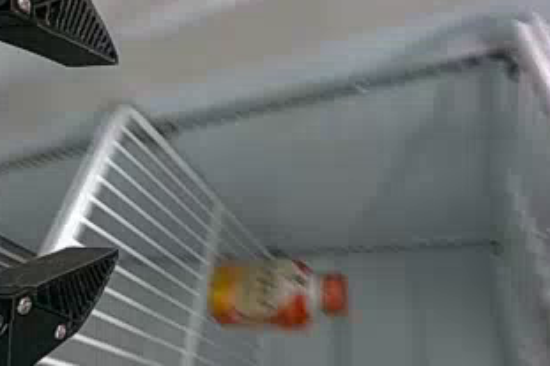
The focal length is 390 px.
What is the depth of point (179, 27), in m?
0.27
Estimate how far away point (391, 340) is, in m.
0.45
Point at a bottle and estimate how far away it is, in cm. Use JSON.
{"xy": [264, 292], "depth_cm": 34.9}
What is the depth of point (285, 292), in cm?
34.2
